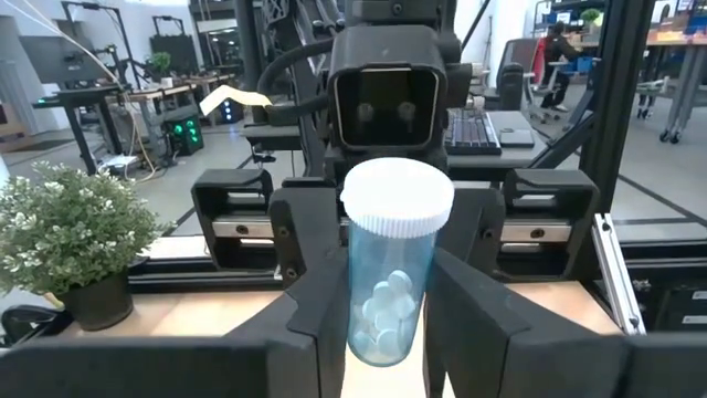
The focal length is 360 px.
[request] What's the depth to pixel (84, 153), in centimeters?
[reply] 354.5 centimeters
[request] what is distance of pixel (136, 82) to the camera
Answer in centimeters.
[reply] 409.5 centimeters
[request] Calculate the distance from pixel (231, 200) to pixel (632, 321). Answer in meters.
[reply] 0.470 meters
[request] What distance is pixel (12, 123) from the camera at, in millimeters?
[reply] 4135 millimeters
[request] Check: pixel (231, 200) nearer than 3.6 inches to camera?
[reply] No
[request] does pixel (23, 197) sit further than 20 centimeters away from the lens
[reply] Yes
